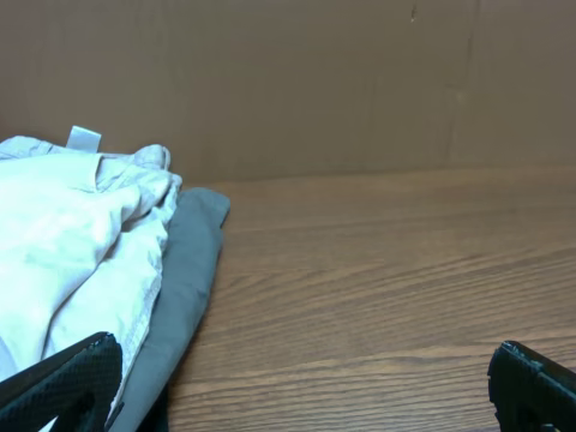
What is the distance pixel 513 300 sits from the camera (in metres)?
0.367

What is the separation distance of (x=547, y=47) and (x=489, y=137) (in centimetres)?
15.8

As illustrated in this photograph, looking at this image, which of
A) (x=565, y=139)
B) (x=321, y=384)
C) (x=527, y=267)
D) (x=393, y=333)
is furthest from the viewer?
(x=565, y=139)

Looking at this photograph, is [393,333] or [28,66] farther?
[28,66]

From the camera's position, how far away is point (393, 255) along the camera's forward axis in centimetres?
43.8

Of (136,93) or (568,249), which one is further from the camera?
(136,93)

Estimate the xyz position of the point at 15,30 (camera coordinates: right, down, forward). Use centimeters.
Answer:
(-32.7, -22.3, 48.3)

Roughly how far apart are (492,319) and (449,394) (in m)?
0.101

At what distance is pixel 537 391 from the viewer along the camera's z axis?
0.246 ft

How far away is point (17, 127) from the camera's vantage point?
21.33 inches

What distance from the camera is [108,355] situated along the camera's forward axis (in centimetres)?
9.2

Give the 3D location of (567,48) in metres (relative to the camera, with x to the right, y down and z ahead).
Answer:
(0.444, -0.266, 0.591)

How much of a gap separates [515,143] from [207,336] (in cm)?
61.9

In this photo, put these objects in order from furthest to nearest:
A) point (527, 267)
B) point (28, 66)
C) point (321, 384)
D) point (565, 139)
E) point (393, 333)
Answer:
point (565, 139) → point (28, 66) → point (527, 267) → point (393, 333) → point (321, 384)

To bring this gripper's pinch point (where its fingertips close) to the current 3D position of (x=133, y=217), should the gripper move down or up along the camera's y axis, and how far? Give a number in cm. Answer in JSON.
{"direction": "up", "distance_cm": 3.2}

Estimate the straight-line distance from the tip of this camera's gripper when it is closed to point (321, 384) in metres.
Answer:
0.217

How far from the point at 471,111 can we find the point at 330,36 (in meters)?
0.267

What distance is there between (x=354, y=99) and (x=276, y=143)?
0.136m

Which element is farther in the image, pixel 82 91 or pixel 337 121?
pixel 337 121

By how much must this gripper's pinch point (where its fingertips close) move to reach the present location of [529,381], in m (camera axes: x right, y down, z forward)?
(0.046, 0.000, -0.018)

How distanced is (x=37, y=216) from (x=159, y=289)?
0.429 feet

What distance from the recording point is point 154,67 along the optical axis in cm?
52.4

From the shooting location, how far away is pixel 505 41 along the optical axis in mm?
571

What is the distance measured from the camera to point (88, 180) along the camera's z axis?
41.6cm

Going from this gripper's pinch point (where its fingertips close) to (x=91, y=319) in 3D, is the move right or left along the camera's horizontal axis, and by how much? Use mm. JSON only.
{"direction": "left", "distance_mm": 124}

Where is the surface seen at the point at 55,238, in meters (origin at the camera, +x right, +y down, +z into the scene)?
(-0.173, 0.017, 0.299)

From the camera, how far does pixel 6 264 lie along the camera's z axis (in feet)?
0.832
